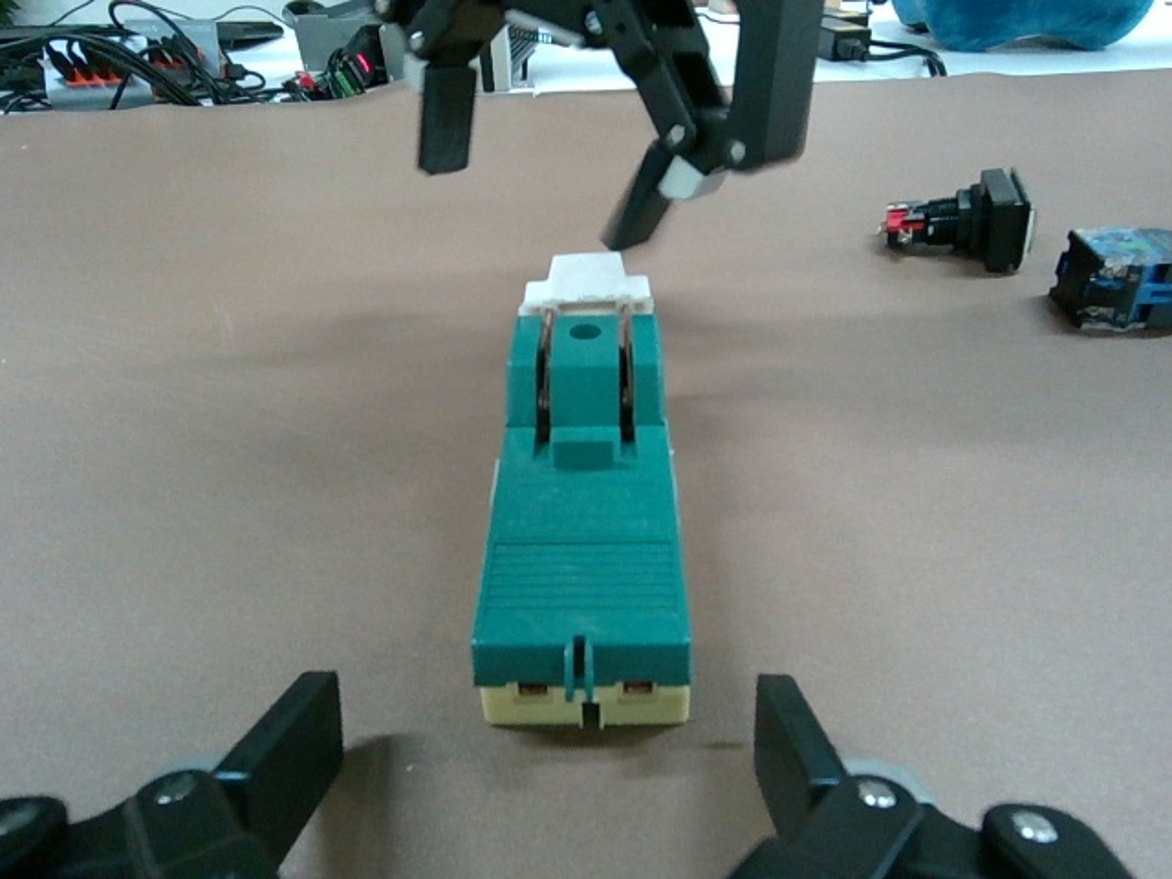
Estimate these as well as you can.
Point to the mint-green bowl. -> I'd need a view that shows the mint-green bowl, and this one doesn't.
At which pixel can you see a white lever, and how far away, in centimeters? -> [590, 282], 21 centimetres
